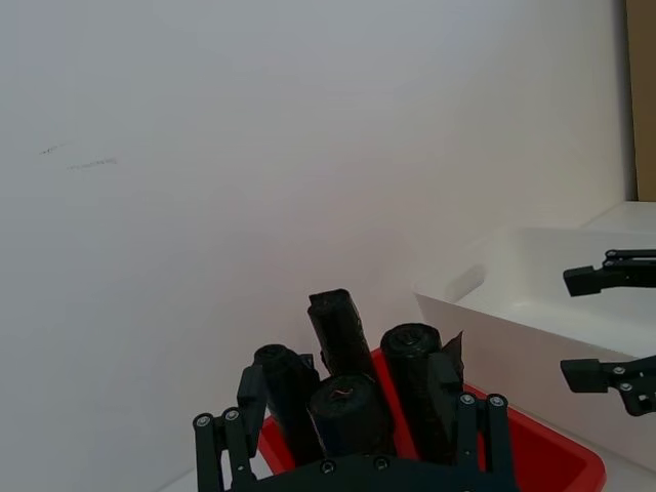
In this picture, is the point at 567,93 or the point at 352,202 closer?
the point at 352,202

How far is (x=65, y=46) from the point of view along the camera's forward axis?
14.04 inches

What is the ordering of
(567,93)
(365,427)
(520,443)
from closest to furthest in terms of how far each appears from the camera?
(365,427)
(520,443)
(567,93)

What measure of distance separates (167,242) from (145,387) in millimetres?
156

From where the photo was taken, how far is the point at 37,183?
0.359 meters

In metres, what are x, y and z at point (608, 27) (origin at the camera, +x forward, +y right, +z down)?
(0.719, 0.501, -0.383)

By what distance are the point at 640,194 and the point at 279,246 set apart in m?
0.730

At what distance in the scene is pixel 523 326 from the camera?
33.9cm

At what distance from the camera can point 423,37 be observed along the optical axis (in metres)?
0.534

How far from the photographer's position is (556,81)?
0.672 meters

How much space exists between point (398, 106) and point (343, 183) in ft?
0.428

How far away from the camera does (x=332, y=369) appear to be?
388mm

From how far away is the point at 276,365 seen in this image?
0.324 metres

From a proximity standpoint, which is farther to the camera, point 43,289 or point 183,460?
point 183,460

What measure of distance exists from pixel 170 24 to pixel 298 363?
0.346m

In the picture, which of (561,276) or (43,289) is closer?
(43,289)

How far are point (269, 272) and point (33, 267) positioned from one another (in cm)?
22.8

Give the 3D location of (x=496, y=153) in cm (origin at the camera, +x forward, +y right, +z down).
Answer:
(62.7, 26.0, -13.6)

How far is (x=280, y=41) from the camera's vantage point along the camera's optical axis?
44.7 cm

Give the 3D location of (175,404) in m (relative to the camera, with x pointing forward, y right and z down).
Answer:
(0.440, -0.169, 0.180)

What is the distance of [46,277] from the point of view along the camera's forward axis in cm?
37.0

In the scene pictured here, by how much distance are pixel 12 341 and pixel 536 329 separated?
1.507 ft

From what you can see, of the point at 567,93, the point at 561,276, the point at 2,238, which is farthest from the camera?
the point at 567,93
